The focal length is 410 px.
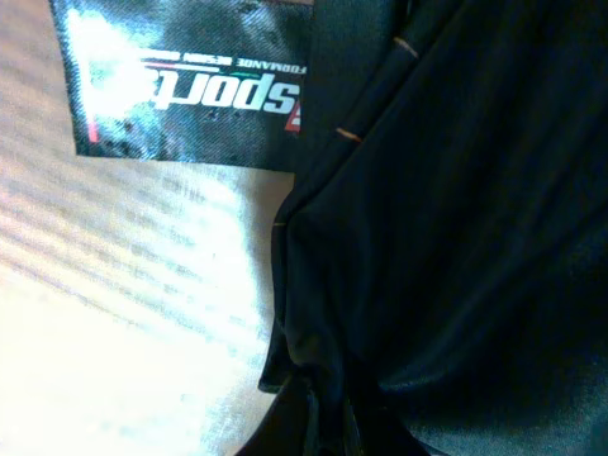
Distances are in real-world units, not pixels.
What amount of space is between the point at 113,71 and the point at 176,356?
6.9 cm

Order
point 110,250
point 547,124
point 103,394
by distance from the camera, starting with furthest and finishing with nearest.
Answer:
point 103,394 → point 110,250 → point 547,124

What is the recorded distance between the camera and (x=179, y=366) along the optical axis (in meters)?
0.110

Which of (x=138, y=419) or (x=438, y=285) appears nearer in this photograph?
(x=438, y=285)

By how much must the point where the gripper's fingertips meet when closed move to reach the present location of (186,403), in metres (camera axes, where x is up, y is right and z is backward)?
(-0.015, -0.038, -0.021)

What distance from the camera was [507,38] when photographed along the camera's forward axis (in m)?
0.072

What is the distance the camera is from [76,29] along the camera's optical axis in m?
0.078

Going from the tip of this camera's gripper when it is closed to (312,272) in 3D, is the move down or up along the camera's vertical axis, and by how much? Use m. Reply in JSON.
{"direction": "up", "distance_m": 0.024}

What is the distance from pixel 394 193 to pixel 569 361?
2.40 inches

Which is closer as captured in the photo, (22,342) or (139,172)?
(139,172)

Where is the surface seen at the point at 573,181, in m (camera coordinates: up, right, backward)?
(0.009, 0.055, -0.080)

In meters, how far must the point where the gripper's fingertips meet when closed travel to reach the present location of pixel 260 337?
0.018

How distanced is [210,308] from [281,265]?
22mm

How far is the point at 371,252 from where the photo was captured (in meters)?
0.091

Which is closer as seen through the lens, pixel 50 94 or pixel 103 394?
pixel 50 94

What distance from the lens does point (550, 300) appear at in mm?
92

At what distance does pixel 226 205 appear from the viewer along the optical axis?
3.46 inches

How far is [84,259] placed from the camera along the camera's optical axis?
10.0cm

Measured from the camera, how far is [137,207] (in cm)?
9.2

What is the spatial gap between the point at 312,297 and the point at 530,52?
6.5 centimetres

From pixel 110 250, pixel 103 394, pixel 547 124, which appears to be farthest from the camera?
pixel 103 394

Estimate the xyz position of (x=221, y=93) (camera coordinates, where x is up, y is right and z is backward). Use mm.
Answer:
(26, -16, -80)

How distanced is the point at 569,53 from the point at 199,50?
0.068 m

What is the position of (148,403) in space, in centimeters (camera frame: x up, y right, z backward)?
(-5.0, -4.4, -11.8)

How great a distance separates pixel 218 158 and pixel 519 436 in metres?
0.103

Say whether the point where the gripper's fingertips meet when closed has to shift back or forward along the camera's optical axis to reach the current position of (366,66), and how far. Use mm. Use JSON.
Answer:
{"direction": "back", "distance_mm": 18}

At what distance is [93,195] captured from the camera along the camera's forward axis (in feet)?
0.303
